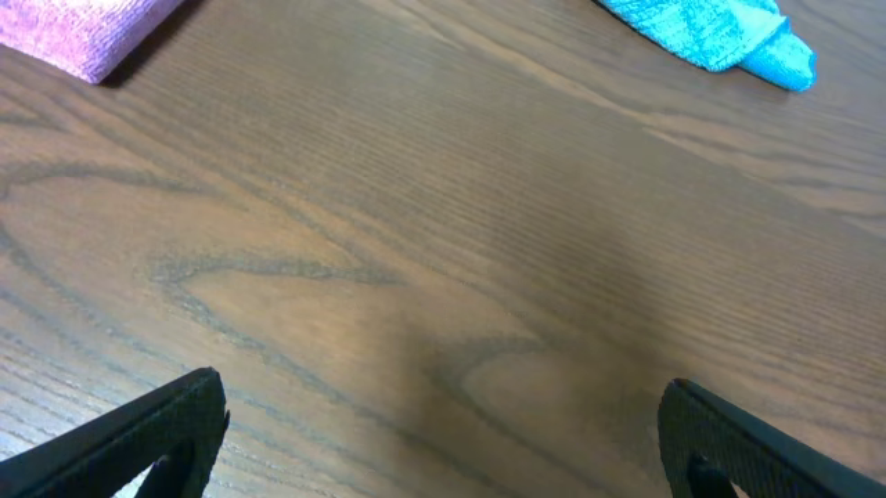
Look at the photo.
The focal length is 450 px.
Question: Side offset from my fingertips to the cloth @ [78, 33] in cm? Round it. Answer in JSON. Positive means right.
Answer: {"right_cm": -19}

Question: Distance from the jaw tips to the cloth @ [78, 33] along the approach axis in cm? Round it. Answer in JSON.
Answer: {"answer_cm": 19}

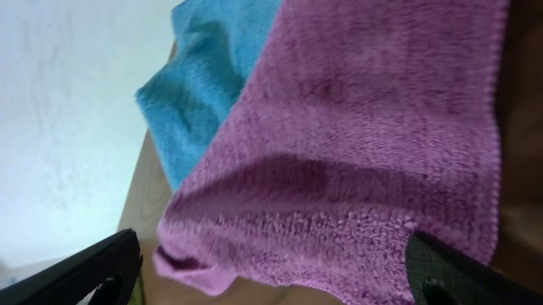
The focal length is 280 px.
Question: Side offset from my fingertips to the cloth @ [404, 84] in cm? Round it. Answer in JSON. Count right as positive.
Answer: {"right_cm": 5}

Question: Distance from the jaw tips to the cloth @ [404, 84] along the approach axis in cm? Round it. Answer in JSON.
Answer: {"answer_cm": 3}

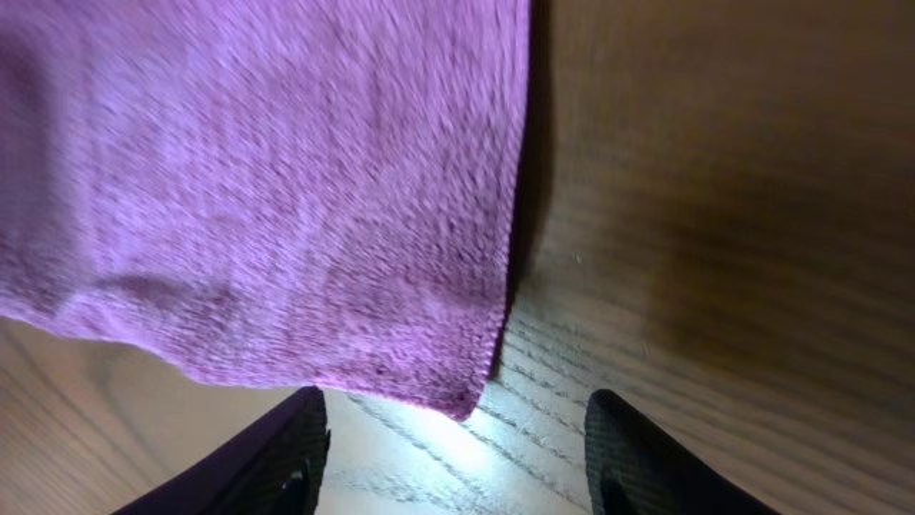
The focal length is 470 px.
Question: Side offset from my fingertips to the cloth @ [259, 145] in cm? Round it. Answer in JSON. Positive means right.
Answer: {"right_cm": -6}

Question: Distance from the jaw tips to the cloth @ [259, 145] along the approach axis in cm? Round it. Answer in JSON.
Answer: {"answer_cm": 7}

